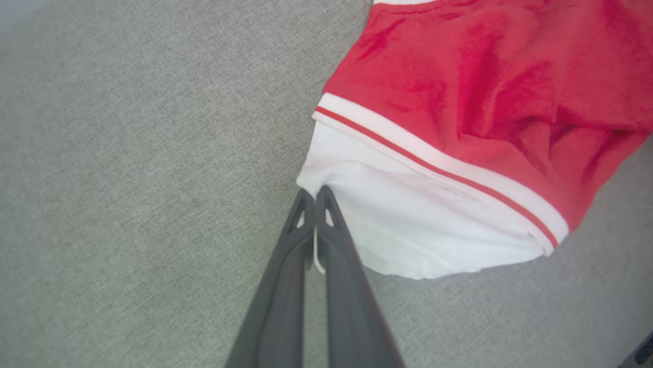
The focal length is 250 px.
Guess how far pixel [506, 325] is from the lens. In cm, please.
Around 14.9 centimeters.
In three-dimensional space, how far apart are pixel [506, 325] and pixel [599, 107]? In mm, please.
It's about 142 millimeters.
